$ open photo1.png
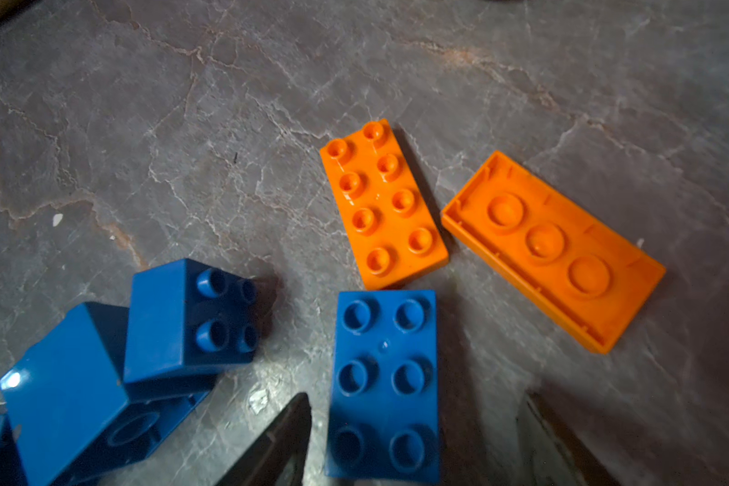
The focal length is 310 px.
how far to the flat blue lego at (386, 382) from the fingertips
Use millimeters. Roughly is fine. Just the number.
13
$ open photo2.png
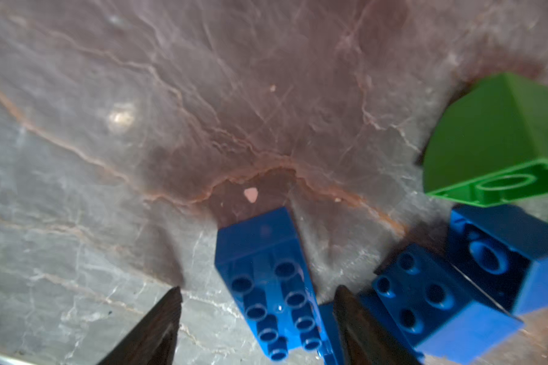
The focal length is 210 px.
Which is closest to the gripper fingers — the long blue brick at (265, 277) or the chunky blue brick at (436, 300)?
long blue brick
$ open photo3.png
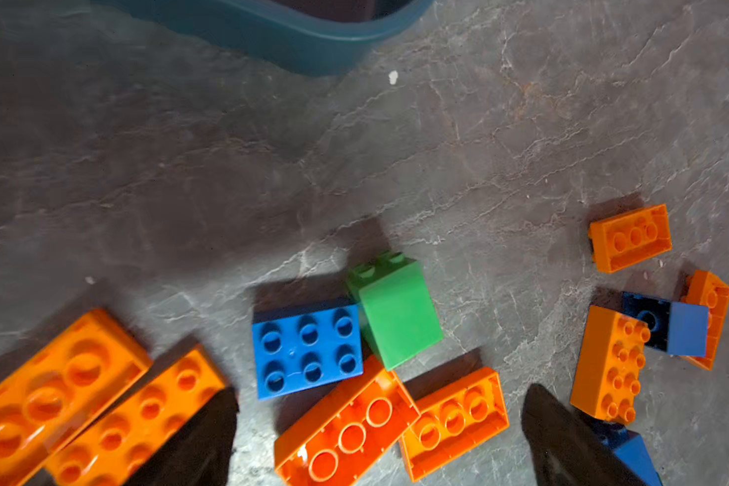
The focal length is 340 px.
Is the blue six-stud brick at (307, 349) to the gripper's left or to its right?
left
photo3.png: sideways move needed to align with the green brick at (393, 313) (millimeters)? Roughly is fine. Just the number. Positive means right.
8
